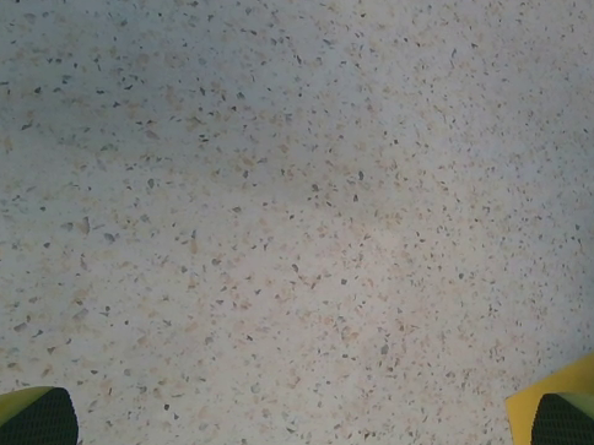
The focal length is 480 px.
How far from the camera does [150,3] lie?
195 millimetres

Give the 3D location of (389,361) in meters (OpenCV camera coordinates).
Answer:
(0.044, 0.066, 0.225)

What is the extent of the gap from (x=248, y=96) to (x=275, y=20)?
0.041 meters

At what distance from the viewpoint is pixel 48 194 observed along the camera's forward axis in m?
0.168

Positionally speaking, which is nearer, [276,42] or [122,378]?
[122,378]

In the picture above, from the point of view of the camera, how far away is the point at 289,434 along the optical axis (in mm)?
197

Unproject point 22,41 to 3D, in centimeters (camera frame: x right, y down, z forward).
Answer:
(-9.8, -6.5, 17.1)

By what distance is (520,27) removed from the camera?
307 mm

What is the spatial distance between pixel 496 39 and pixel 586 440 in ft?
0.896

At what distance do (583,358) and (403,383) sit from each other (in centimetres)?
14.4

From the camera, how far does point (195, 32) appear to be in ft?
0.665

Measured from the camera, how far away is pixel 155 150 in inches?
7.39

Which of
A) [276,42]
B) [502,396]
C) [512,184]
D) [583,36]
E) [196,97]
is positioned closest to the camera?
[196,97]

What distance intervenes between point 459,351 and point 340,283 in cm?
8.1

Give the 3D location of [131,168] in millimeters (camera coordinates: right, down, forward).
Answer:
(-63, -21, 183)

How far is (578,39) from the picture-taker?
1.100 feet

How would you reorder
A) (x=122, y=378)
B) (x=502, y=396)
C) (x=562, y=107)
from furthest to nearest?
1. (x=562, y=107)
2. (x=502, y=396)
3. (x=122, y=378)

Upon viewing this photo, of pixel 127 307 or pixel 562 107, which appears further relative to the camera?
pixel 562 107

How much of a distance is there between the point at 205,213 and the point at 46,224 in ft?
0.190

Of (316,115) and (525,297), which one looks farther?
(525,297)

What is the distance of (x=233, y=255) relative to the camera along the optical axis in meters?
0.197

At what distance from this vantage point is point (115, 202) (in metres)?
0.178

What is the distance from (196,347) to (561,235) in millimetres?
238
